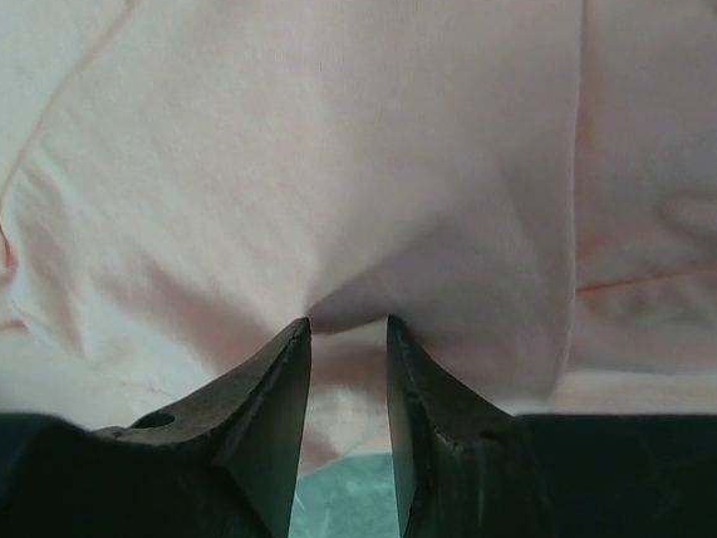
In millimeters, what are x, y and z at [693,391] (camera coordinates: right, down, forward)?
(90, 33, 129)

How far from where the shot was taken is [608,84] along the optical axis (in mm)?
99

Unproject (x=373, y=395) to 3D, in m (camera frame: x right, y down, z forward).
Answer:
(0.005, 0.044, 0.170)

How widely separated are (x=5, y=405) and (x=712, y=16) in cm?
35.6

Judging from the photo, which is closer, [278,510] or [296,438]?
[278,510]

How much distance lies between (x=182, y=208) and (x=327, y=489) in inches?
5.44

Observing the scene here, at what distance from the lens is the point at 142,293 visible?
7.31 inches

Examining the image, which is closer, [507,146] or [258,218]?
[507,146]

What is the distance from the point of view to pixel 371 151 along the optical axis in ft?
0.408

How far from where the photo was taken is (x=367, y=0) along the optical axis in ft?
0.348

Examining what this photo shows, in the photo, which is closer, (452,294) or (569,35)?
(569,35)

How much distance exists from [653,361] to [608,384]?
1.4 cm

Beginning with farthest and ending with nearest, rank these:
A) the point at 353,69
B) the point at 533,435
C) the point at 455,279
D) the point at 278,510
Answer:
the point at 455,279 → the point at 353,69 → the point at 278,510 → the point at 533,435

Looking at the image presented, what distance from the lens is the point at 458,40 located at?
10.4cm

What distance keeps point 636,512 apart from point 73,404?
283 mm

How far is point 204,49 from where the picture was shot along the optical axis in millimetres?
125

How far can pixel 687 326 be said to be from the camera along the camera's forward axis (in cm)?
12.0

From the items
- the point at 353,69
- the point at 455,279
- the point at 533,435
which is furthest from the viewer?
the point at 455,279

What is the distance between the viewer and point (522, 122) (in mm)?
108

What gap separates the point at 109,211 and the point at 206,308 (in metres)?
0.046

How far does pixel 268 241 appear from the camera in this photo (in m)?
0.152

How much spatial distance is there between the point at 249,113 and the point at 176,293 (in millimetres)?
79

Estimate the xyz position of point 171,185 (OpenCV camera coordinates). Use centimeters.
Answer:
(-5.8, -2.6, 15.3)
